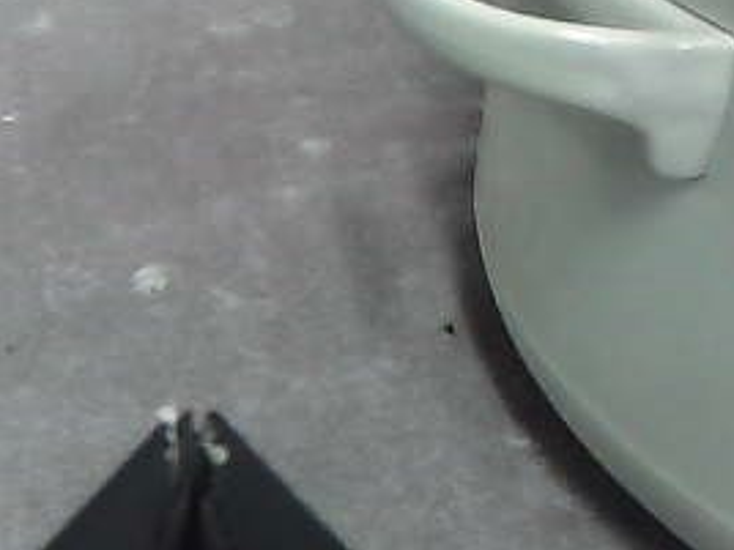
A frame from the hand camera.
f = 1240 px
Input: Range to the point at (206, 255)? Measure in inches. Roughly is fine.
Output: 13
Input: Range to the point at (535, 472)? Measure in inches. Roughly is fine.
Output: 11
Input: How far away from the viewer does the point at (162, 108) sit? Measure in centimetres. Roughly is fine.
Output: 39
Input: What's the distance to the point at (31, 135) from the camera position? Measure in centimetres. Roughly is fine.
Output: 38
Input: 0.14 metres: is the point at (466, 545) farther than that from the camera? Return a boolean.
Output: True
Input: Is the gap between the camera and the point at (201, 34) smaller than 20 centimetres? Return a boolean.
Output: False
